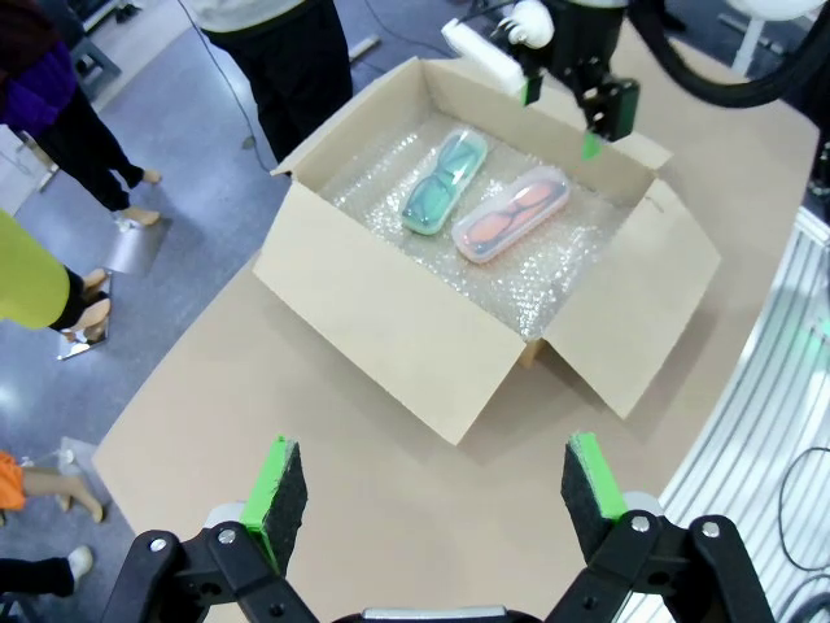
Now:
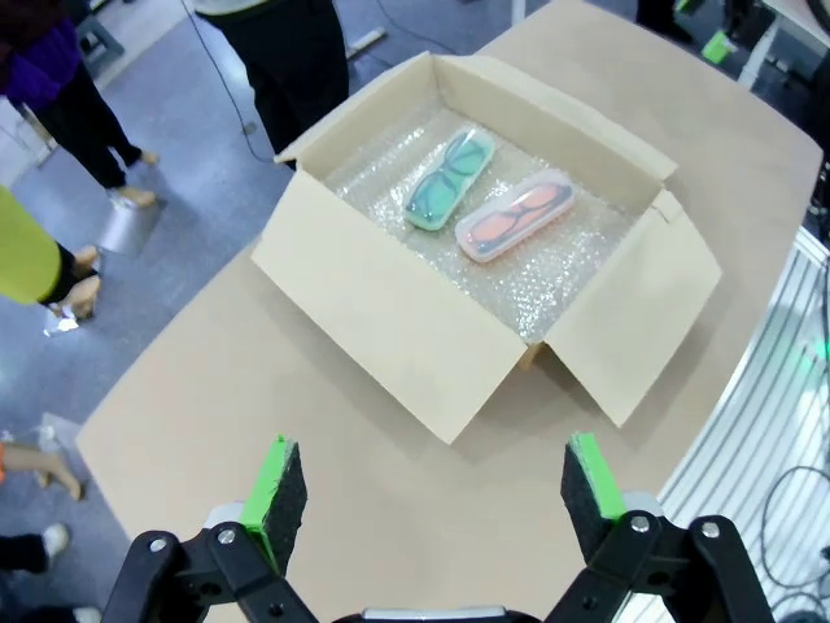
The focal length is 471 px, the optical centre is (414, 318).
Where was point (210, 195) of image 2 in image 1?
[215, 212]
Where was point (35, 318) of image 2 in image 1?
[48, 344]
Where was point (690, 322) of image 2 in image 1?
[691, 310]
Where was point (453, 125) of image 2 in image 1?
[445, 128]
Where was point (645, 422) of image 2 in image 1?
[651, 413]
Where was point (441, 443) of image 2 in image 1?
[447, 444]
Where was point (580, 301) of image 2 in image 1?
[577, 296]
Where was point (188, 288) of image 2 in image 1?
[198, 305]
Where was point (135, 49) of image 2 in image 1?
[131, 70]
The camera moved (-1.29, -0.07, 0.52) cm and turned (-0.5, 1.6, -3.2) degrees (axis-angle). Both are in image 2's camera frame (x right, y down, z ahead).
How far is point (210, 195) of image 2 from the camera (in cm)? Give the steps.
Match in image 1: (215, 212)
Lens distortion: too large to triangulate
Depth ≈ 186.6 cm
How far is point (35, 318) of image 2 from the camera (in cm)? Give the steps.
Match in image 1: (48, 344)
Lens distortion: too large to triangulate
Depth ≈ 175.8 cm
